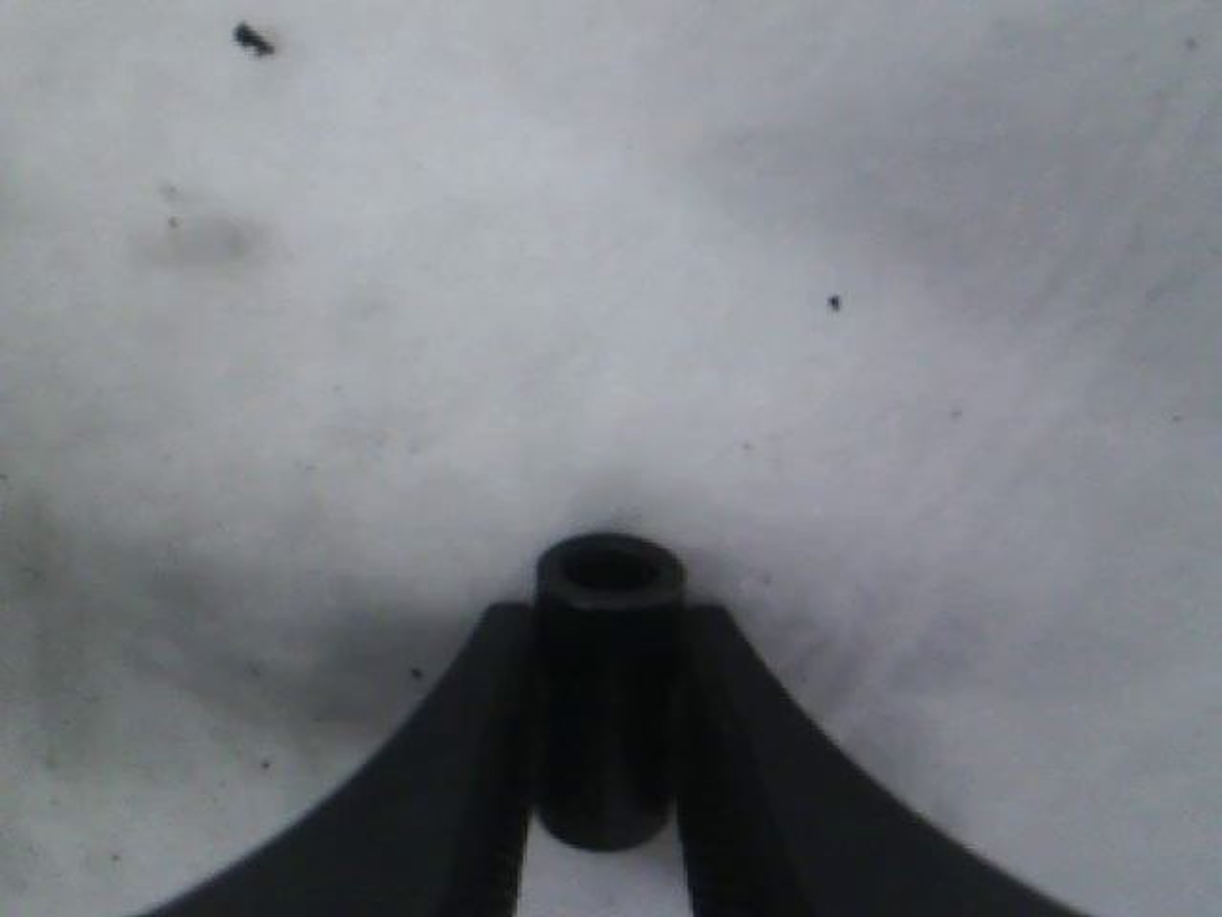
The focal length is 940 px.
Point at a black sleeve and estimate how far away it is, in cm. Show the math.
Location: (608, 669)
Opposite edges: (602, 851), (612, 534)
Size in pixels = sqrt((612 - 602)^2 + (851 - 534)^2) = 317 px
Physical size: about 3.7 cm
Depth = focal length * physical size / size in pixels = 940 * 3.7 / 317 = 11.0 cm
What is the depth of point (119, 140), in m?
0.107
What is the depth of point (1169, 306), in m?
0.110
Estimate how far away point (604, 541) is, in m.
0.115
